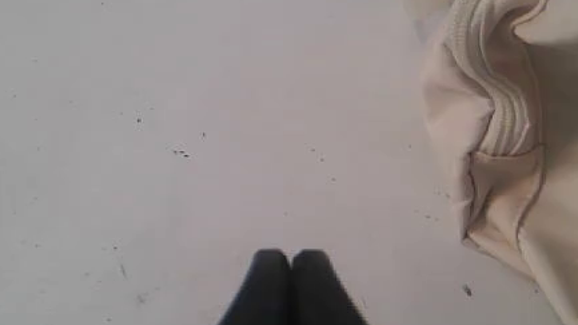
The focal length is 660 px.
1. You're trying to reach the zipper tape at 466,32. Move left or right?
right
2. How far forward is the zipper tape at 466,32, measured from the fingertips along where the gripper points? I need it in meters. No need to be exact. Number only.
0.12
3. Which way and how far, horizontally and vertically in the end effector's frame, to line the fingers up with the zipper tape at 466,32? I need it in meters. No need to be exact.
0.06 right and 0.02 up
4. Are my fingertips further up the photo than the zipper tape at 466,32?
no
